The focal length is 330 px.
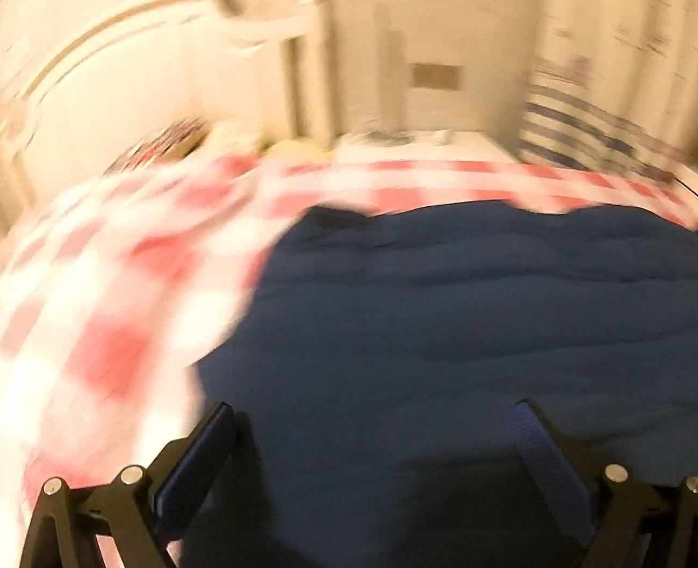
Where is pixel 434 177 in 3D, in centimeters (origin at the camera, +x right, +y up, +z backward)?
(10.2, 13.1, -38.4)

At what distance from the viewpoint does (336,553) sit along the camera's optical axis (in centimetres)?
8.7

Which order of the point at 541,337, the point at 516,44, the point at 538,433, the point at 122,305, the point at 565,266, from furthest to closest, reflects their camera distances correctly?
the point at 516,44, the point at 122,305, the point at 565,266, the point at 541,337, the point at 538,433

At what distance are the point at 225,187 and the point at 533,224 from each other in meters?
0.321

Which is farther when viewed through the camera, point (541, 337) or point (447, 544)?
point (541, 337)

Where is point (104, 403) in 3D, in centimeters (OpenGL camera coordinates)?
(-15.6, -7.0, -15.8)

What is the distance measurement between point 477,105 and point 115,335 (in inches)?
47.65

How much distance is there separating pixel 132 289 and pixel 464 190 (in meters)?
0.345

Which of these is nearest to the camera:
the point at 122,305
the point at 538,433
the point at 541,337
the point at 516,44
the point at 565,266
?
the point at 538,433

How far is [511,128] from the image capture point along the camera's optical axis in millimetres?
1039

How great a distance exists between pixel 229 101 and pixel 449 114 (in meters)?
0.742

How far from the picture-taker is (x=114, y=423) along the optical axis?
15.4 centimetres

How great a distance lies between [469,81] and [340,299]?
112.7cm

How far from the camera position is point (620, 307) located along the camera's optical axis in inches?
5.30

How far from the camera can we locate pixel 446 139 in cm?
91.3

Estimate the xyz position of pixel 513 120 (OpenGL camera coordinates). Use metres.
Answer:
(0.589, 0.617, -1.017)

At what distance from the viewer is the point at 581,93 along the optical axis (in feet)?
2.092

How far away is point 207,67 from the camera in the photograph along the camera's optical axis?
0.847 meters

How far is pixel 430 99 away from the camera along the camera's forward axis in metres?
0.992

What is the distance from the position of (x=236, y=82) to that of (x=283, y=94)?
166 millimetres

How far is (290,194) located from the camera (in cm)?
36.8

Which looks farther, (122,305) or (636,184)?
(636,184)

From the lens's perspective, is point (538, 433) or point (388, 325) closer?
point (538, 433)
